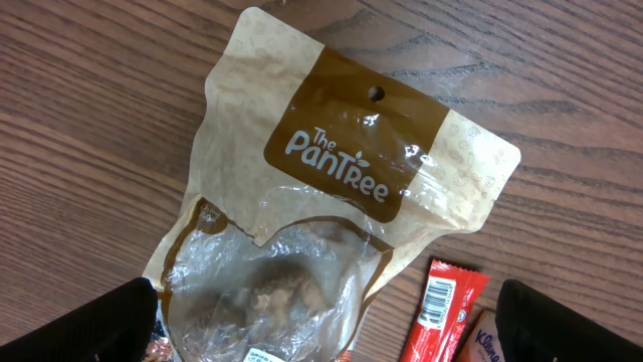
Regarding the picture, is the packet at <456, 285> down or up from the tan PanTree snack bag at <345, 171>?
down
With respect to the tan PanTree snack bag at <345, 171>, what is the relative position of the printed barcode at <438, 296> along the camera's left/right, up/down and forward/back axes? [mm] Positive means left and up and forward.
(-57, -71, 36)
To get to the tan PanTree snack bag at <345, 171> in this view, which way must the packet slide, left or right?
left
